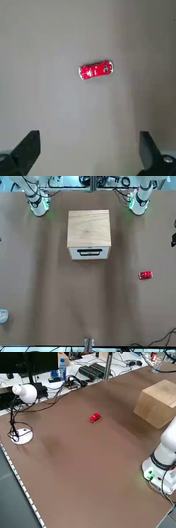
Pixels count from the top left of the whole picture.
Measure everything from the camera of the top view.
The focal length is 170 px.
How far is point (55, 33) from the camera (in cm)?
57.7
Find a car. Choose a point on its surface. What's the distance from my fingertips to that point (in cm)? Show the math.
Where the fingertips would meet: at (90, 133), depth ≈ 15.6 cm
Car: at (95, 69), depth ≈ 57.8 cm
Ahead = object depth - fingertip depth = 57.8 - 15.6 = 42.2 cm
Right of the fingertips ≈ -0.5 cm
Down from the fingertips ≈ -8.2 cm
Straight-line distance = sqrt(ahead^2 + right^2 + down^2) = sqrt(42.2^2 + (-0.5)^2 + (-8.2)^2) = 43.0 cm
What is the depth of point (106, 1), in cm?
55.8
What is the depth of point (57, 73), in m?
0.604
